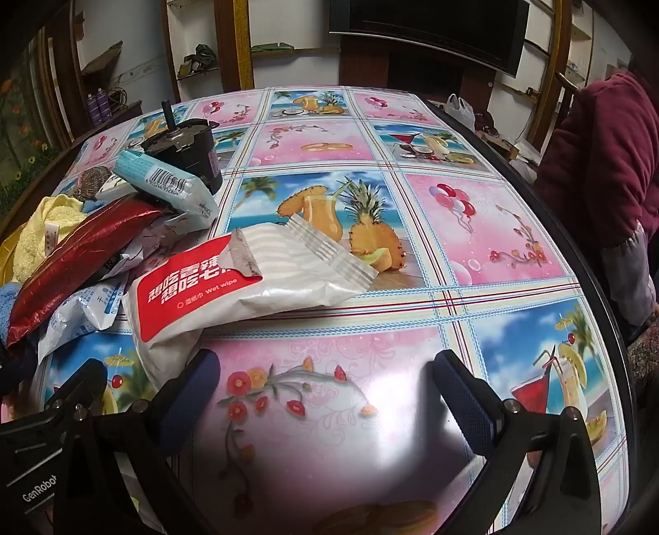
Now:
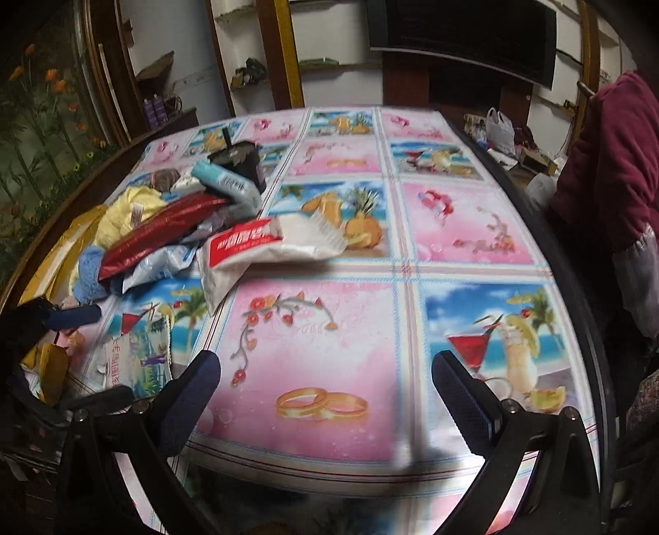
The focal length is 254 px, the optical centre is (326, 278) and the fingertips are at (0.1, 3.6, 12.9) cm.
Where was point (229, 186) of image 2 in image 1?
[163, 187]
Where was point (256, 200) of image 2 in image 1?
[207, 206]
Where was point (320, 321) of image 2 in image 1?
[348, 405]
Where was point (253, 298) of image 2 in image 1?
[230, 375]
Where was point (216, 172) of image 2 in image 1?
[146, 166]
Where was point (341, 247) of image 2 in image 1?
[361, 281]
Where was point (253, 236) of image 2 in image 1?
[205, 276]
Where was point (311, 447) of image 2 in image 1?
out of view
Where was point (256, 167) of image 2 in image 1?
[208, 154]
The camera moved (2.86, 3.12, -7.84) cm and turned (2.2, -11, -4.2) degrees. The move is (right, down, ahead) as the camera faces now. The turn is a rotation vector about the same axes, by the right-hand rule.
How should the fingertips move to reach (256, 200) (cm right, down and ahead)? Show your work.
In image 1: (207, 206)
Lens distortion: too large to triangulate
Depth by eye ~ 23.7 cm
Right of the camera ~ -6.9 cm
Down from the camera ~ -7.8 cm
Offset = (right, down, depth) - fingertips = (-6.9, -7.8, 23.7) - (0.1, 3.6, 12.9) = (-7.0, -11.4, 10.8) cm
Between the fingers? no
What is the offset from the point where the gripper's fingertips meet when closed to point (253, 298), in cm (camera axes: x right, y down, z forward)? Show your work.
In image 1: (230, 375)
Lens distortion: large, but it has little effect on this depth
Without the rotation = (230, 375) rotated by (-2.2, 11, 4.2) degrees = (275, 375)
Shift in y = 375 - 298 = 77 px
Pixels from centre = 375 - 278 = 97 px
Depth = (focal length * move down - pixels from centre * move ahead) / shift = (254 * 3.12 - 97 * (-7.84)) / 77 = (792.48 - (-760.48)) / 77 = 1552.96 / 77 = 20.2 cm
Right of the camera = (x - centre x) * depth / focal length = (253 - 326) * 20.2 / 254 = -5.8 cm
Down from the camera = (y - centre y) * depth / focal length = (298 - 278) * 20.2 / 254 = 1.6 cm
Offset = (right, down, depth) - fingertips = (-5.8, 1.6, 20.2) - (0.1, 3.6, 12.9) = (-5.9, -2.0, 7.3) cm
Between the fingers? no
